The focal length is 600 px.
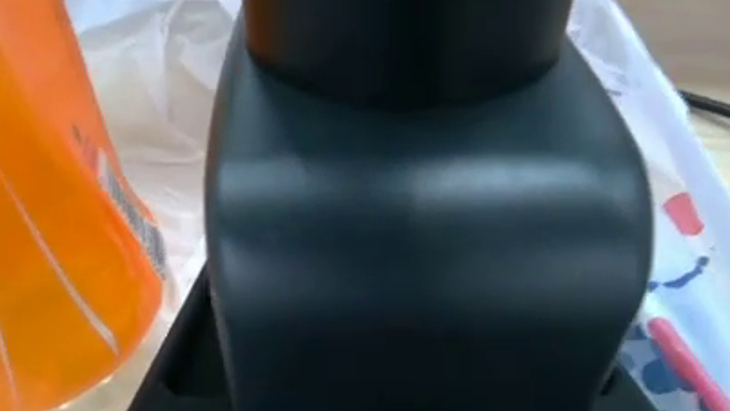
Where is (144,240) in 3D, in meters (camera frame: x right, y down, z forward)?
(-0.054, 0.009, 0.142)

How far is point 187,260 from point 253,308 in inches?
5.25

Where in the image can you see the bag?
(727,279)

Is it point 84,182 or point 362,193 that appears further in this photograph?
point 84,182

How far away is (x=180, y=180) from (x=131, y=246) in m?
0.066

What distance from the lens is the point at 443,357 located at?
53 millimetres

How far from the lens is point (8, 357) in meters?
0.111

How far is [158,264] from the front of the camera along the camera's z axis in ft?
0.499

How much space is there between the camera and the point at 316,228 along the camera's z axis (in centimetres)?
5.0

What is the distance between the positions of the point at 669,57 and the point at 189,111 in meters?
0.227

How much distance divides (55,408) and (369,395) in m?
0.101

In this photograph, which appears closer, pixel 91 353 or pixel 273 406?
pixel 273 406

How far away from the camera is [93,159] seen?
0.387 ft

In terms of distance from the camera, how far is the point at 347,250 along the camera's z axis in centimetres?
5.0

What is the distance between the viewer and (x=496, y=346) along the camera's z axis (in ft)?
0.174

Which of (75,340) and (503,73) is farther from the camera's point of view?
(75,340)

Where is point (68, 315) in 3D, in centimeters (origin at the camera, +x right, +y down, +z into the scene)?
(-6.1, 2.3, 11.9)

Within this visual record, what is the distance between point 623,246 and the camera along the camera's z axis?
0.169 feet
